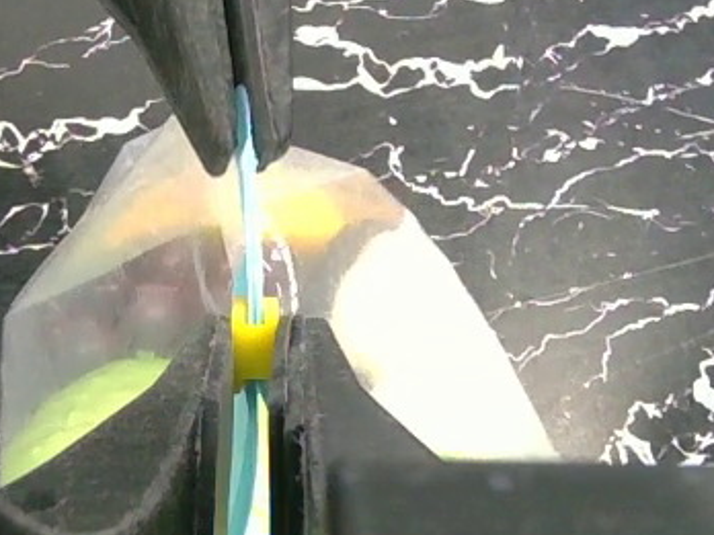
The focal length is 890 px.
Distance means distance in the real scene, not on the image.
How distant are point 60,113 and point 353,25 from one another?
0.15 metres

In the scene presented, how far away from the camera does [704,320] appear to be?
0.44 meters

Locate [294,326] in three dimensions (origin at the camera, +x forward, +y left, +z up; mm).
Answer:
(134, 10, -9)

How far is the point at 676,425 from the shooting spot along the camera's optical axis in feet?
1.38

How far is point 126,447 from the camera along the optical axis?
0.284 feet

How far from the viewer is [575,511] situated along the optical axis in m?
0.03

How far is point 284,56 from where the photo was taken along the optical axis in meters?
0.14

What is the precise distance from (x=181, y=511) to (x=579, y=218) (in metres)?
0.39

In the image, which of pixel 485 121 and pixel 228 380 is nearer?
pixel 228 380

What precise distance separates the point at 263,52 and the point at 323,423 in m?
0.07

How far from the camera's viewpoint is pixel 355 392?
0.345ft

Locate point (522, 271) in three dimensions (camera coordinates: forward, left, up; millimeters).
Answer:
(427, -77, -2)

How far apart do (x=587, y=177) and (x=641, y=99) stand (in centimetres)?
5.7

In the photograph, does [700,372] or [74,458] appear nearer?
[74,458]

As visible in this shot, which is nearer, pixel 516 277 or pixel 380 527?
pixel 380 527

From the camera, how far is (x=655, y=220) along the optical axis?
0.45 metres

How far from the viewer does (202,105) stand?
0.445ft
